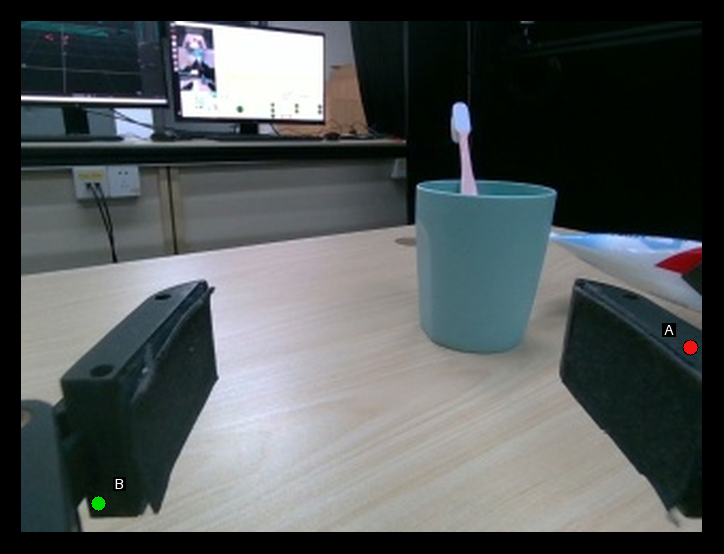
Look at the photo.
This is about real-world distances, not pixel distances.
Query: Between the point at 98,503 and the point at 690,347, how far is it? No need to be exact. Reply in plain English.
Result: My estimate is 9 centimeters.
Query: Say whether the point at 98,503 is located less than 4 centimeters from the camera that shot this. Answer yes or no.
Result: No
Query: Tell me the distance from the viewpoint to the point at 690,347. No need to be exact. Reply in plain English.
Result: Its depth is about 7 centimeters.
